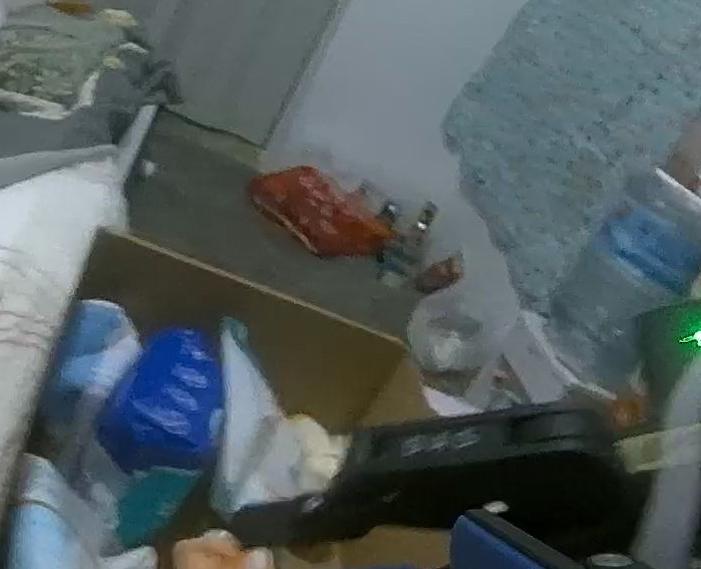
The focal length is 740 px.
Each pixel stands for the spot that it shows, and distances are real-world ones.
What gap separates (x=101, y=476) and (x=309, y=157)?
8.478ft

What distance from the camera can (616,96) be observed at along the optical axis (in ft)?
6.232

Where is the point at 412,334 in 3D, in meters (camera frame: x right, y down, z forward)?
(0.167, 0.131, 2.005)

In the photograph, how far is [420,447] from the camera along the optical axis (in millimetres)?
225

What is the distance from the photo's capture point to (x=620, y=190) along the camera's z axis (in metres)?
1.390

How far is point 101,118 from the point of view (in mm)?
752

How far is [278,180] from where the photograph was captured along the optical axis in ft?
7.756

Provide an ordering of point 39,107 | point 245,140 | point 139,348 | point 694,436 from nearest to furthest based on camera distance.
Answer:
point 694,436
point 139,348
point 39,107
point 245,140

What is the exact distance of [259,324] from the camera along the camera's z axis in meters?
0.458

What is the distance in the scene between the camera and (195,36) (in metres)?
2.760

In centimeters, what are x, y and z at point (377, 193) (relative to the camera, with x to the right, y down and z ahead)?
(10.0, -32.4, 268.0)

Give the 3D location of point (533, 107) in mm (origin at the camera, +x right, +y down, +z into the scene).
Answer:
(589, -556, 2274)

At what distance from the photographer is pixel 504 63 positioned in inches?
100.76

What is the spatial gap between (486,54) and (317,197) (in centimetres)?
93.3

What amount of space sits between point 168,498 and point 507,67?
2430 millimetres

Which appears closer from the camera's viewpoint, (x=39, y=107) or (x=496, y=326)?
(x=39, y=107)

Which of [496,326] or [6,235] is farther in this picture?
[496,326]

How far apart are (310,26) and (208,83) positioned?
0.460 metres

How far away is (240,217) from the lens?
88.00 inches

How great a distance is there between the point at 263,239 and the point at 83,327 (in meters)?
1.782

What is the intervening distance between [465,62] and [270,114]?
31.58 inches

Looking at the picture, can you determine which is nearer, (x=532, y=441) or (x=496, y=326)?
(x=532, y=441)

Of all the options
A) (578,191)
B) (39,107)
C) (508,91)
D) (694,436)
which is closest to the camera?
(694,436)
